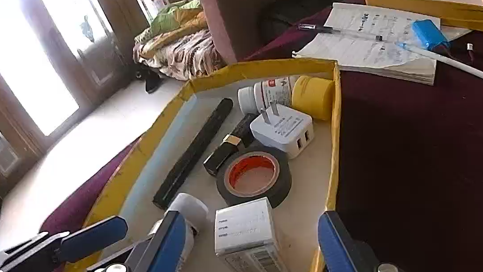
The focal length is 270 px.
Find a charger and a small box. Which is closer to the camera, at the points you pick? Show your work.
Charger: pixel (284, 128), depth ≈ 23.6 cm
Small box: pixel (244, 233), depth ≈ 14.8 cm
Depths: 14.8 < 23.6
Closer: small box
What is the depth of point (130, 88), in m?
2.634
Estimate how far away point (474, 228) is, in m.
0.139
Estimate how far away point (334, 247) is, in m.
0.095
